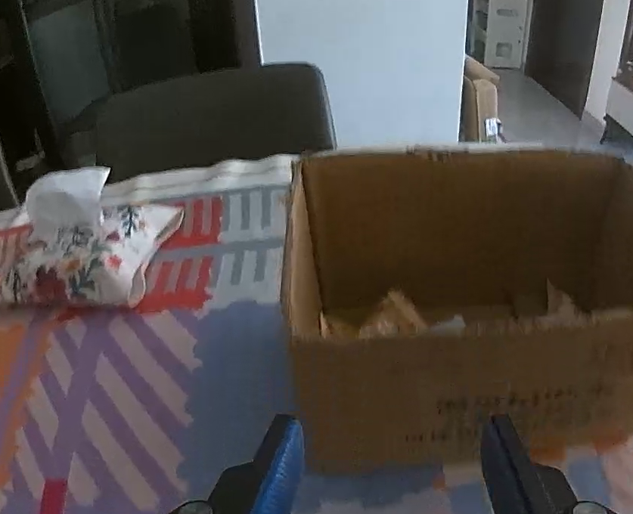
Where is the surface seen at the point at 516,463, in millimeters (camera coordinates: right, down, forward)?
(42, 44, 86)

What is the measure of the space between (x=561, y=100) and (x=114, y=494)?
321.8 cm

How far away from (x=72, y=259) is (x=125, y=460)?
8.12 inches

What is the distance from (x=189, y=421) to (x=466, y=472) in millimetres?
204

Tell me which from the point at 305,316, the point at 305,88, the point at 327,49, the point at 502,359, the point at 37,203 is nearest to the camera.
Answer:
the point at 502,359

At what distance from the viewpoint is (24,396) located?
0.36m

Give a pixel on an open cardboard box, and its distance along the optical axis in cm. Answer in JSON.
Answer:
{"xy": [496, 370], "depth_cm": 19.3}

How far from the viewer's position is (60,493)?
28.4cm

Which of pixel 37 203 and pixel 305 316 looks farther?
pixel 37 203

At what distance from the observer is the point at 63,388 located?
0.36 m

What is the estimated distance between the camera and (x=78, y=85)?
1.38 meters

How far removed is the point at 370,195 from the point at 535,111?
2681mm

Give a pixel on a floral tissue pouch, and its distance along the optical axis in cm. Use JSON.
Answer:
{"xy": [84, 249], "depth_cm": 41.8}

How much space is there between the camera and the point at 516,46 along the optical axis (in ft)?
10.07

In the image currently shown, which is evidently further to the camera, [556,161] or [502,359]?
[556,161]

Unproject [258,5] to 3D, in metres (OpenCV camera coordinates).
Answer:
(-0.184, -0.700, 1.159)

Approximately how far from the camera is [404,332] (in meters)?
0.18

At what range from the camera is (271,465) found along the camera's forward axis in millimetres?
95

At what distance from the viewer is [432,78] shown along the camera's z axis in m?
1.32
